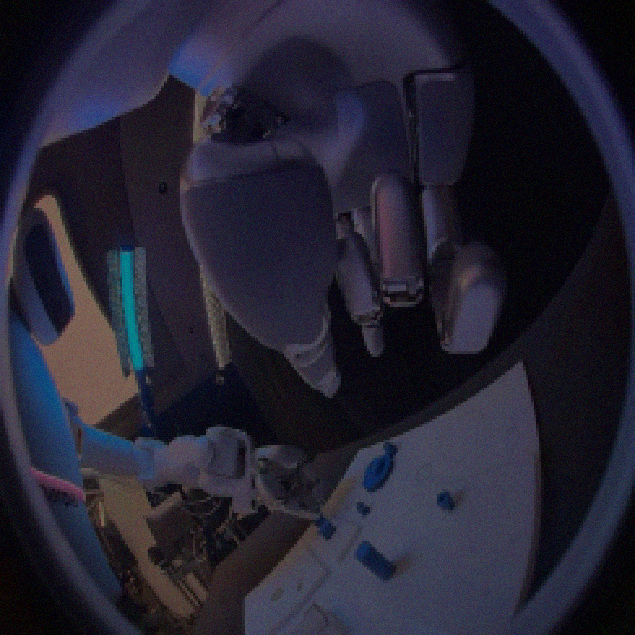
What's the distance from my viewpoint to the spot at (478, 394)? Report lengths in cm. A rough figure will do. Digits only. 18
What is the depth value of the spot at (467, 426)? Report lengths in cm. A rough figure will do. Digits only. 16
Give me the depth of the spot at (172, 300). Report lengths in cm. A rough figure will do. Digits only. 146
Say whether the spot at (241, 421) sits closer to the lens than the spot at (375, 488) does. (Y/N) N
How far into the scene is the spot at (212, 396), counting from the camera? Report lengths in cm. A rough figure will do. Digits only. 257
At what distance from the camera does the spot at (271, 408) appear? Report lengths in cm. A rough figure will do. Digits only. 204
